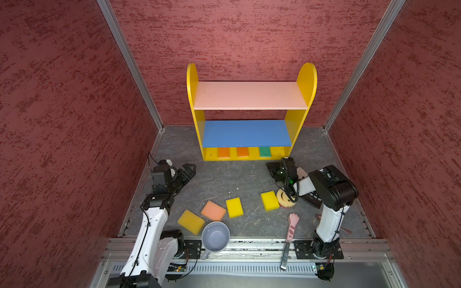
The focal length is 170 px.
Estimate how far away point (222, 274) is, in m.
0.699
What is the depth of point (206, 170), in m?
1.017
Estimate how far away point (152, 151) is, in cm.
115.3
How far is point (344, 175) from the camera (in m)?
0.556
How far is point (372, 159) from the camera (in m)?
0.858
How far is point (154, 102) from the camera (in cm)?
112.5
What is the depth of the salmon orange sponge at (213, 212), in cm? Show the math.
Real span ≈ 11.0 cm
Edge pixels: (203, 206), (223, 217)
Span in the image = sqrt((223 - 203)^2 + (217 - 206)^2) = 23 px
Distance = focal length * real span / span in the image = 170 * 11.0 / 23 = 81.3 cm
